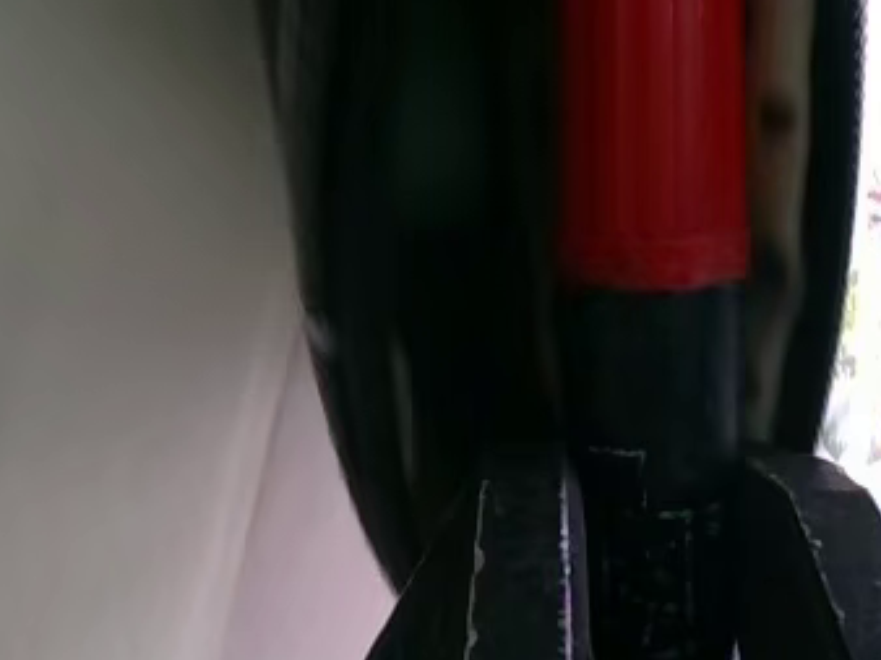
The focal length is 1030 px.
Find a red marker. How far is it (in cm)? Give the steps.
Pixel: (647, 92)
Edges: (569, 426), (736, 426)
Size in the image = 736 - 569 = 167 px
True size ≈ 1.5 cm
Distance = focal length × true size / size in the image = 1030 × 1.5 / 167 = 9.3 cm
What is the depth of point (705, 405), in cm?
8.9
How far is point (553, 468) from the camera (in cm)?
8.7
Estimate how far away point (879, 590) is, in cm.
6.9
